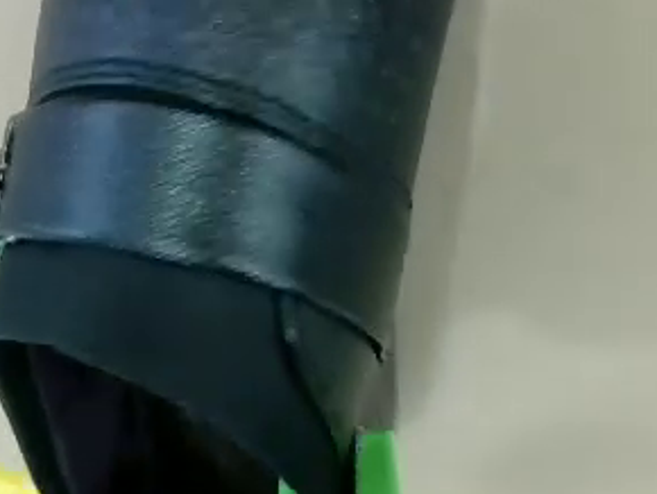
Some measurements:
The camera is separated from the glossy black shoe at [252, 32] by 4 inches.
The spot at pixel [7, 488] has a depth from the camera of 19 inches.
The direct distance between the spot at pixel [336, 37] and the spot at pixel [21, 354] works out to 3 inches.
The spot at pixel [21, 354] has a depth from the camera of 5 inches.
